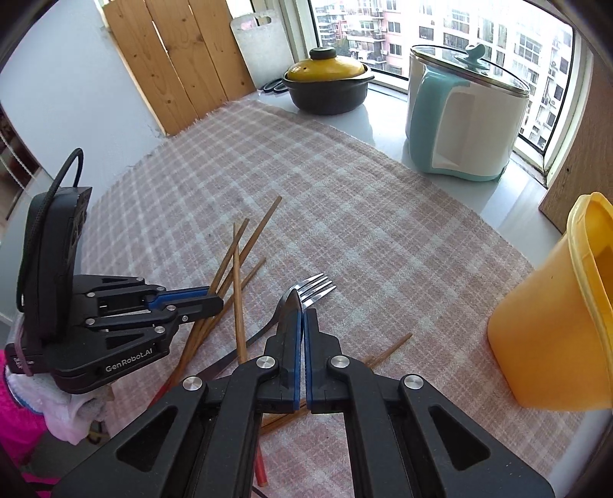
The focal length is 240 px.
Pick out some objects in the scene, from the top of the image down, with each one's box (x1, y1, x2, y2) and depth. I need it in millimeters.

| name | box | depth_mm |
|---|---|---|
| black scissors | [261, 78, 288, 94] | 488 |
| wooden chopstick | [232, 224, 247, 364] | 172 |
| metal fork | [198, 273, 336, 381] | 211 |
| wooden chopstick | [260, 333, 413, 436] | 161 |

